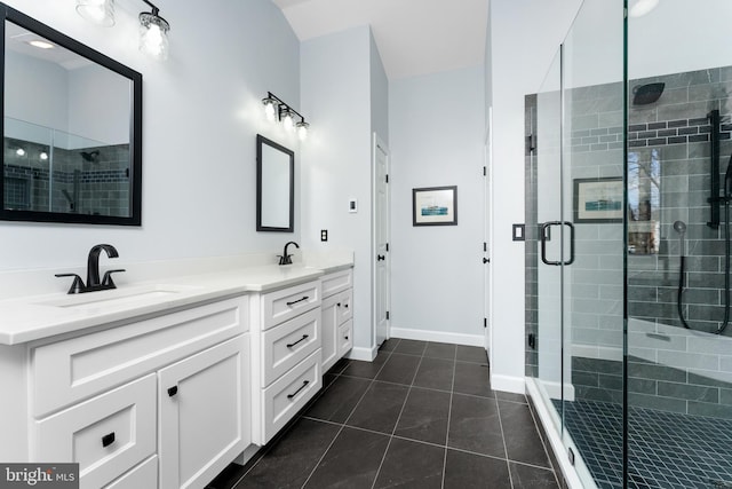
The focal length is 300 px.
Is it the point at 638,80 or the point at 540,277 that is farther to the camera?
the point at 540,277

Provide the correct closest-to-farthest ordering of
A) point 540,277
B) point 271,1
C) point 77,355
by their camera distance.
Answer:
point 77,355, point 540,277, point 271,1

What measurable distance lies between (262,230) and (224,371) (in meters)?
1.26

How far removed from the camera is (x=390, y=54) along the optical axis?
3.08 meters

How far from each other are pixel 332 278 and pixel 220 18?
1.91m

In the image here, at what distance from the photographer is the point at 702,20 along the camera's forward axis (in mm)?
1620

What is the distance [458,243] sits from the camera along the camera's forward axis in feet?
10.4

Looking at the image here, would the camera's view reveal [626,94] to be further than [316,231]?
No

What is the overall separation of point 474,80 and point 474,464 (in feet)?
10.8

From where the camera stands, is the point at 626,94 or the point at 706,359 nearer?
the point at 626,94

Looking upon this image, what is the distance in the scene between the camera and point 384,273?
10.8 ft

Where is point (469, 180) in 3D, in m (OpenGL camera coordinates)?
(1.08, 0.67, -3.13)

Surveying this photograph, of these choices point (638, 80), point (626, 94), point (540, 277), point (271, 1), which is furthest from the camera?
point (271, 1)

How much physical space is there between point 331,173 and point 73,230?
1919 millimetres

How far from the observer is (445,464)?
145cm

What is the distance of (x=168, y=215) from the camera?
1623mm

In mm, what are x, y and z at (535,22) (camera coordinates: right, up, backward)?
(1210, 1581, -2148)

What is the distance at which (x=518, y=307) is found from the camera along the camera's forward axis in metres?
2.18

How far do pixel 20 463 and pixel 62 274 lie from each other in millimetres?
709

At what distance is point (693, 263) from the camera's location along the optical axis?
1.66 metres

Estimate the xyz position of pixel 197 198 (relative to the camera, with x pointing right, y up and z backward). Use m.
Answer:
(-1.00, 0.27, -1.79)

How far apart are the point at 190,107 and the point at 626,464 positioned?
2632mm

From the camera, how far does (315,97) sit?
2.90 meters
